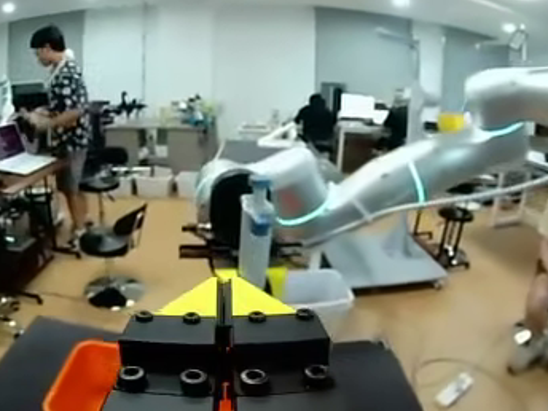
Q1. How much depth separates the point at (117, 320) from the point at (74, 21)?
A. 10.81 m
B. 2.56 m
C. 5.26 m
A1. B.

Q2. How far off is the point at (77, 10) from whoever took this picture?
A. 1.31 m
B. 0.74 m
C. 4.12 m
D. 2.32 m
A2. C.

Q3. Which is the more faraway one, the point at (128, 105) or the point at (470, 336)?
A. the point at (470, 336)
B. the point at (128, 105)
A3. B.

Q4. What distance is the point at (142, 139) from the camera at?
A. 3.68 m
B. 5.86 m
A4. A.

